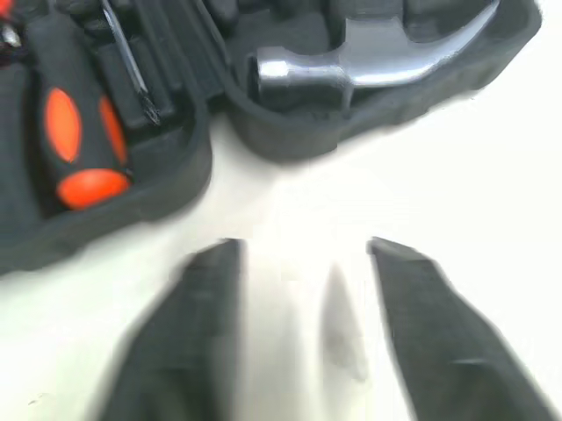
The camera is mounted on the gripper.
So how far away from us is the spot at (356, 176) in this picture?
A) 51.7 centimetres
B) 100.0 centimetres
C) 26.8 centimetres
D) 13.8 centimetres
Answer: D
For this photo, is the spot at (112, 20) or the spot at (15, 100) closer to the camera?
A) the spot at (15, 100)
B) the spot at (112, 20)
Answer: A
Give the depth of the spot at (64, 216) relative to the camera.
A) 10.6 centimetres
B) 5.2 centimetres
Answer: A
Work out how far the spot at (104, 17) is from the camera's viewpoint.
A) 15.6 centimetres
B) 8.0 centimetres
Answer: A
What is the depth value of the spot at (84, 170)?
A) 23.5 centimetres
B) 47.3 centimetres
C) 11.7 centimetres
D) 95.0 centimetres
Answer: C
What is the distance between the camera and the spot at (416, 260)?
A) 3.8 centimetres
B) 15.5 centimetres
C) 7.7 centimetres
D) 1.9 centimetres
Answer: C
Now find how far the spot at (15, 100) is from the spot at (84, 170).
A) 1.7 centimetres
B) 5.0 centimetres
C) 2.5 centimetres
D) 3.5 centimetres
Answer: B
